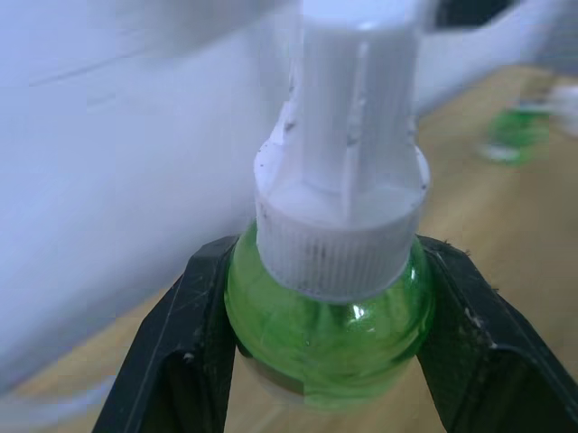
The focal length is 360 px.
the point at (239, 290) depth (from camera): 66 millimeters.
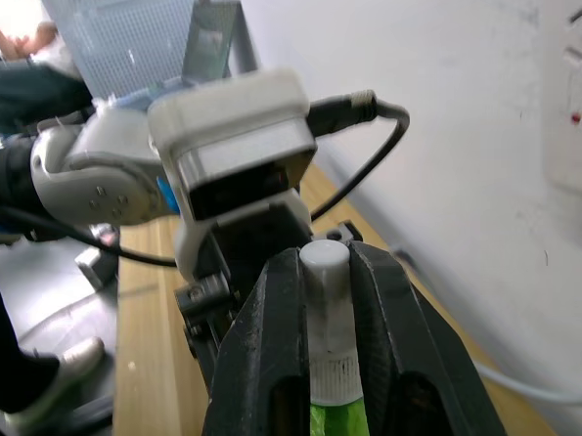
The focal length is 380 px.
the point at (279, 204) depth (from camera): 159 millimeters.
